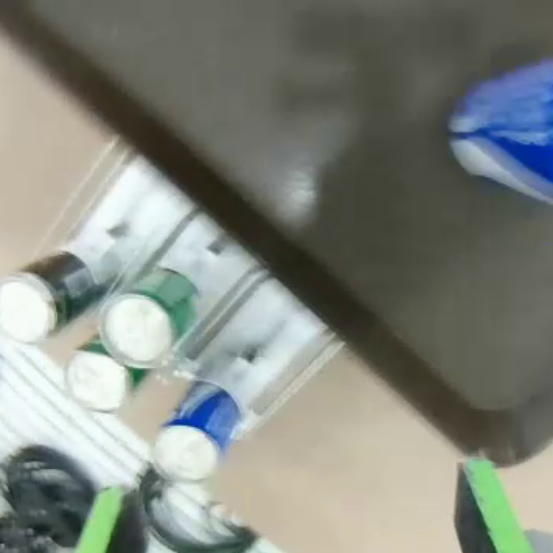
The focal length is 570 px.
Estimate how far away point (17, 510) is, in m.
0.727
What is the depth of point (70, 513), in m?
0.738
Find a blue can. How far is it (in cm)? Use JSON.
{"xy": [194, 437], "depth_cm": 38.4}
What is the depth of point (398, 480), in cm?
55.2
